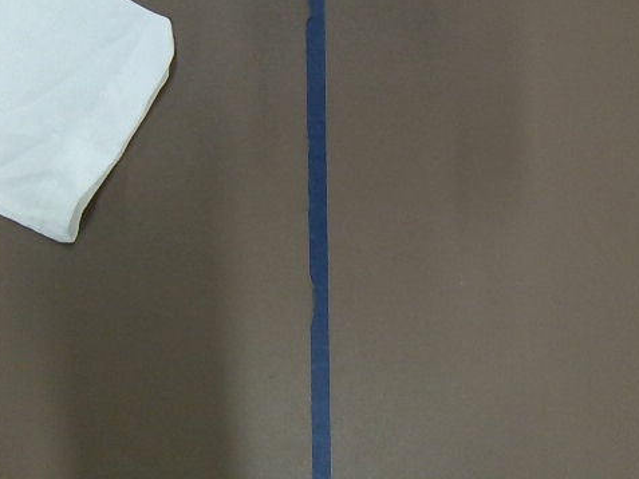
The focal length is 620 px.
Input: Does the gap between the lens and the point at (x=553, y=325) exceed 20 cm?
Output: Yes.
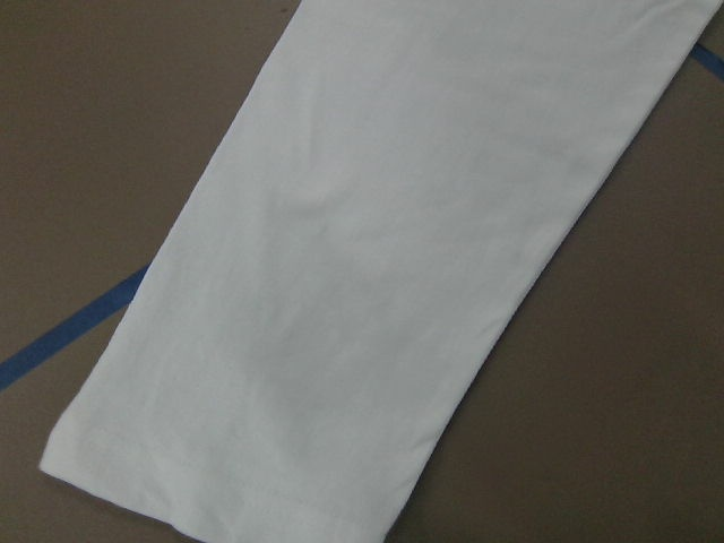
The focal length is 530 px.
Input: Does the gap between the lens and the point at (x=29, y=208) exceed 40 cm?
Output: No.
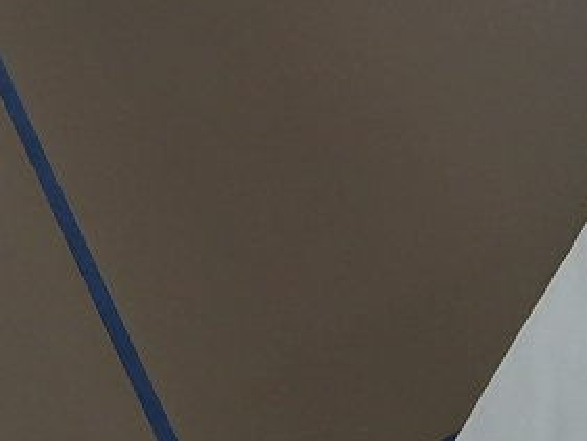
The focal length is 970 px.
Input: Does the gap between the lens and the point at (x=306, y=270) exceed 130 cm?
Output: No.
